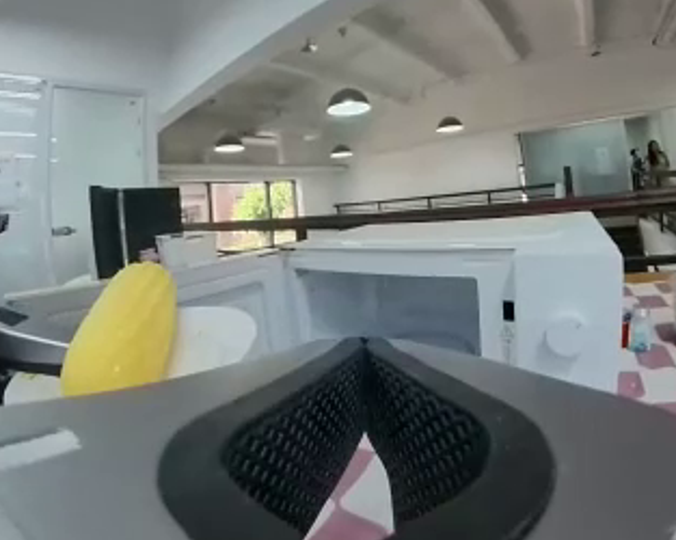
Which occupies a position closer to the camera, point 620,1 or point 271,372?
point 271,372

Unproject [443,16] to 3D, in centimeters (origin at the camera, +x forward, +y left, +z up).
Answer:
(309.5, -131.4, 309.6)

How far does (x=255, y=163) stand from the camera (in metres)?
4.94

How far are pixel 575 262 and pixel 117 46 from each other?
3873 millimetres

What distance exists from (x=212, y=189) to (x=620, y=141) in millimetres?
6281

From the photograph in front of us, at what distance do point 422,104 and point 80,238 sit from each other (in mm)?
5003

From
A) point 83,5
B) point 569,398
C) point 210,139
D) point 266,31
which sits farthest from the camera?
point 210,139

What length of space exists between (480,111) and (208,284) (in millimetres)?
5371

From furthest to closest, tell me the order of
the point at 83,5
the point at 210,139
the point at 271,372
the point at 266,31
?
1. the point at 210,139
2. the point at 83,5
3. the point at 266,31
4. the point at 271,372

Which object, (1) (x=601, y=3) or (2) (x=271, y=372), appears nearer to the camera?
(2) (x=271, y=372)

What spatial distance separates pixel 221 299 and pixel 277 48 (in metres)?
1.98

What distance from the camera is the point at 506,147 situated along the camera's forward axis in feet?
14.05

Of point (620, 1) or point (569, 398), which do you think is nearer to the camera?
point (569, 398)

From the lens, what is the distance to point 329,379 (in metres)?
0.10

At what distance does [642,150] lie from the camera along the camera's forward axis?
3352mm

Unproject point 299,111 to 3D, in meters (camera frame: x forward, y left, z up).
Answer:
(4.694, 0.656, 2.446)

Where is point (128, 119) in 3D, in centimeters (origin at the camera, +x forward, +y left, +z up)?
(278.1, 216.3, 136.9)

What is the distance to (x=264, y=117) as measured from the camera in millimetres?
4723

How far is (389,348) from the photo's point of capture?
11.1 centimetres

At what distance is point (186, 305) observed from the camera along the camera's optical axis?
41.5 cm

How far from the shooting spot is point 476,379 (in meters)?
0.09

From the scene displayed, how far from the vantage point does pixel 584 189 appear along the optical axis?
4076 mm

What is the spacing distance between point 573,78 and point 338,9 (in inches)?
171.75
